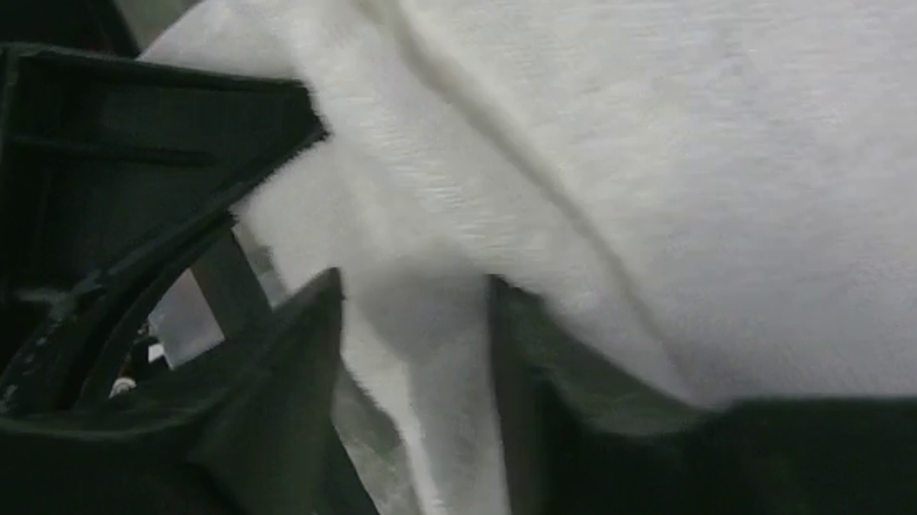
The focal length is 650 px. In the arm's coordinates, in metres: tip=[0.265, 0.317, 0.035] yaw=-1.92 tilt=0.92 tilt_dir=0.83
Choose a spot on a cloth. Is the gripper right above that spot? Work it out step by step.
Cloth: at (625, 60)
Spot straight below the gripper: (436, 274)
Offset right in the image: about 0.032 m
Offset up in the image: about 0.058 m
Image right, in the arm's axes = (cos(yaw), sin(yaw)) = (cos(-1.92), sin(-1.92)) = (-0.342, -0.940)
Image up, in the arm's axes = (-sin(yaw), cos(yaw)) = (0.940, -0.342)
Move = offset right * image right + offset up * image up = 0.032 * (-0.342, -0.940) + 0.058 * (0.940, -0.342) = (0.044, -0.050) m
Goal = tip + move = (0.265, 0.317) + (0.044, -0.050) = (0.309, 0.267) m
Length of the move = sqrt(0.044^2 + (-0.050)^2) = 0.067 m
Lined up (within 0.02 m)? 0.067 >= 0.02, so no
